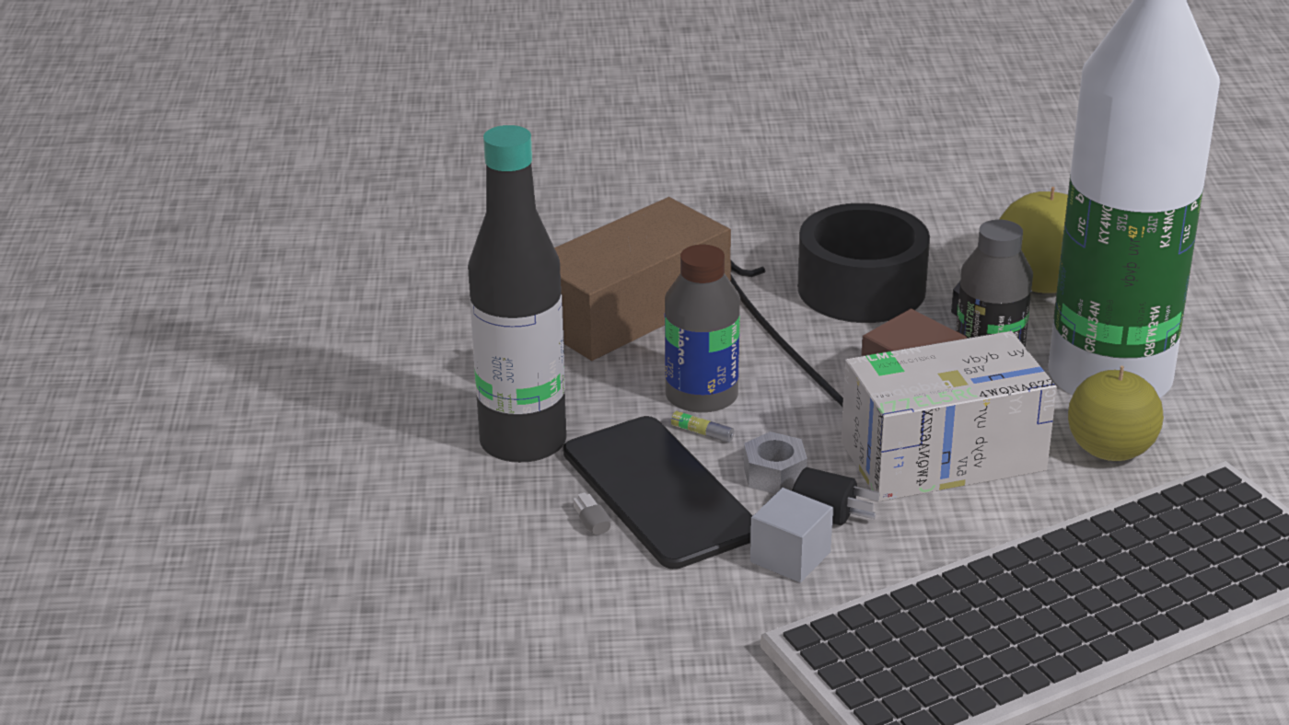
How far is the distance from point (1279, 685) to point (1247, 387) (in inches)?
12.36

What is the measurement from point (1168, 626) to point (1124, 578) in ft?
0.16

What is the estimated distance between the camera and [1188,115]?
1.33 m

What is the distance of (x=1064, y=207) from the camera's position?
154.5 cm

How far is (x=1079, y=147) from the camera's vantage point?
4.533ft

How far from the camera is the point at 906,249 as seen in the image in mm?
1588

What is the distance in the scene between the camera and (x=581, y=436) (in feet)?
4.65

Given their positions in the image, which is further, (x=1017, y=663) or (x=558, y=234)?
(x=558, y=234)

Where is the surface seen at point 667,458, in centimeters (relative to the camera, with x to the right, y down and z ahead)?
(1.6, 6.4, 139.4)

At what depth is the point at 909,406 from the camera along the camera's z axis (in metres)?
1.34

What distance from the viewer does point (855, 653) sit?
1.22 metres

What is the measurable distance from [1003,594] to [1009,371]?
0.574 ft

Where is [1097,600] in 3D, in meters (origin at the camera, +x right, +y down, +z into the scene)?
(0.272, 0.143, 1.254)

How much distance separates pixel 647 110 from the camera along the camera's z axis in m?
1.84

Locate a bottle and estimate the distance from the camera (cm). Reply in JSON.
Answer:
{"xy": [995, 283], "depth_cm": 144.0}

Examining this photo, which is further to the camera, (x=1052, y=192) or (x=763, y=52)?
(x=763, y=52)

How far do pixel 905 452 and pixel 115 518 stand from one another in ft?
1.69

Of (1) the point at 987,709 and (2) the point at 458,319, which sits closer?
(1) the point at 987,709
